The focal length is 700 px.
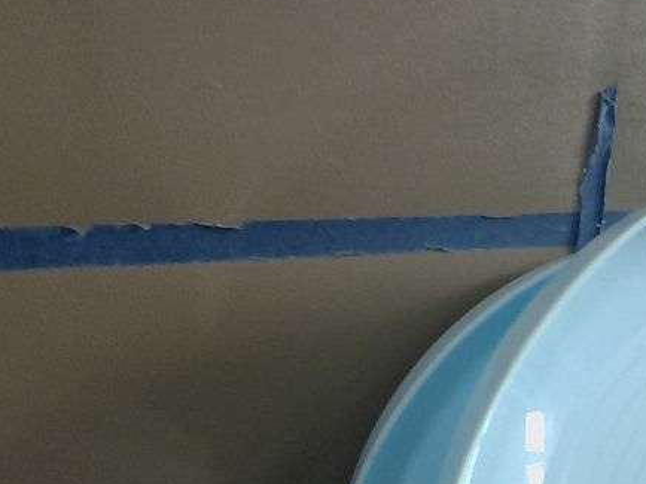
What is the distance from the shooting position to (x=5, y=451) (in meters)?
0.171

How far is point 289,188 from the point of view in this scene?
175mm

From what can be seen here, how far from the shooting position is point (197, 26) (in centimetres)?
16.3

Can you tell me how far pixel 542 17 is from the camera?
0.599ft

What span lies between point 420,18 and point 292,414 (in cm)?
10.7

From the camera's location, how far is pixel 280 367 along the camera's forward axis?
7.20 inches

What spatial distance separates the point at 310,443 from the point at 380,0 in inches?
4.56

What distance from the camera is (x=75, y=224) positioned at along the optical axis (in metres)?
0.165

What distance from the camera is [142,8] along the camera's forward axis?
0.524 ft

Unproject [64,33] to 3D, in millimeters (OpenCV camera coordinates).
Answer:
(-56, -46, 157)

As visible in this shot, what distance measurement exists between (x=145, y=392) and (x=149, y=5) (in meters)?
0.091

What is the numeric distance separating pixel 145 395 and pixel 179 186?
0.171 feet

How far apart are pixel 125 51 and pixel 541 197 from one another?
0.114 meters

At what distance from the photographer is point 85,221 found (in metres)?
0.166

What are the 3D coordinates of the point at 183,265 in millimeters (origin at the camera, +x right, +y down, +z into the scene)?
(-33, 6, 173)

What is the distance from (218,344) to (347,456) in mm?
49

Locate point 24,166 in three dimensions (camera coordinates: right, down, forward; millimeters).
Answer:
(-66, -17, 160)

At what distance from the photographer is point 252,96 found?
0.553 feet
